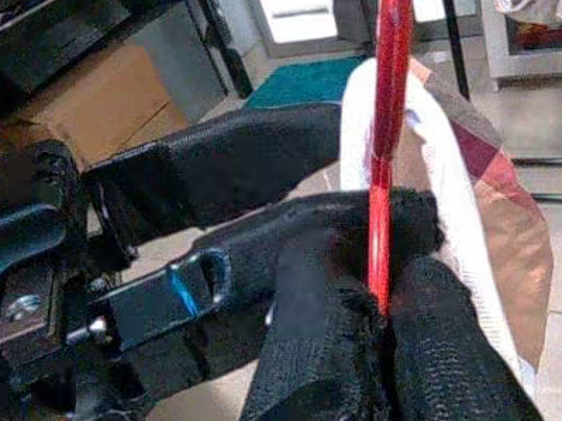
How much distance separates the camera from point (235,344) (cm)? Somewhere near 11.2 cm.
Distance from camera: which is greater, point (111,407) or point (128,213)? Point (128,213) is deeper.
How far does the camera sit from point (410,234) (cm)? I'd estimate 10.2 cm.
I'm trying to figure out how much farther back point (175,324) is than point (393,369). Any idea (cm)? Something like 4.2 cm.
What's the range from the camera to point (469,320) (cm)? Point (469,320) sits about 6.9 cm away.
I need the actual distance from point (393,369) to point (175,324), not the on-screen one. Report lengths in cm. About 5.4 cm.
